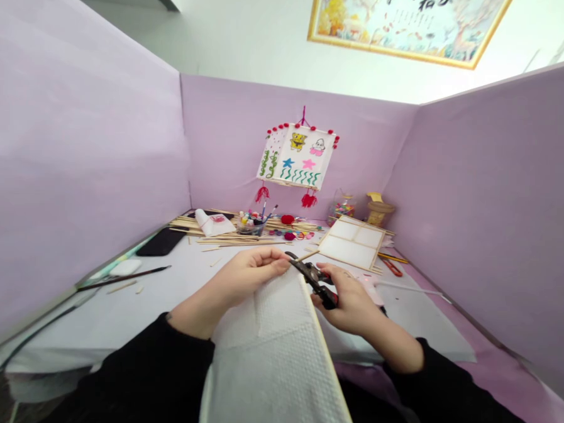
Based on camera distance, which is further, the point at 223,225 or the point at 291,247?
the point at 223,225

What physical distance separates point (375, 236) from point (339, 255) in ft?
0.518

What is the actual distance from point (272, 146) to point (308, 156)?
0.425 ft

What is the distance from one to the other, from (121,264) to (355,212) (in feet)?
2.502

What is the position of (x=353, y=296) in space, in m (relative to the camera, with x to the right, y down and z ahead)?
(0.104, 0.163, 0.282)

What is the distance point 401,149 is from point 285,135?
44.3 centimetres

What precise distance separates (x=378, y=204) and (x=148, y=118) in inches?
28.89

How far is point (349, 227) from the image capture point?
67.6 centimetres

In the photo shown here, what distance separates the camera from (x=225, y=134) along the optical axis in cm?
71.2

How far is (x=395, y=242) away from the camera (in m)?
0.655

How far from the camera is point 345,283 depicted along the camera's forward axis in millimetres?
296

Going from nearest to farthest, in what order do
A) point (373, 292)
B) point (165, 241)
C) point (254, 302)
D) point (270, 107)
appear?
point (254, 302)
point (373, 292)
point (165, 241)
point (270, 107)

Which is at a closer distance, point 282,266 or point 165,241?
point 282,266

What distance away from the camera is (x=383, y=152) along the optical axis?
706mm

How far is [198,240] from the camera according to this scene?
0.627 m

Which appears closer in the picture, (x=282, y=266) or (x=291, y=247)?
(x=282, y=266)

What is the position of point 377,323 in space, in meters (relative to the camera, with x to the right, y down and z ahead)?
(0.127, 0.198, 0.259)

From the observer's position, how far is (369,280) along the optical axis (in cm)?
46.2

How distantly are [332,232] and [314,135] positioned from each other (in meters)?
0.397

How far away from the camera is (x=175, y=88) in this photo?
1.980 ft

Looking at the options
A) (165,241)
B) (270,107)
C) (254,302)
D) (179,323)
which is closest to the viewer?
(179,323)

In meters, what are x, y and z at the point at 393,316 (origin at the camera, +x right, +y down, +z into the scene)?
(0.228, 0.285, 0.395)

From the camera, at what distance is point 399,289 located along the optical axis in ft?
1.518
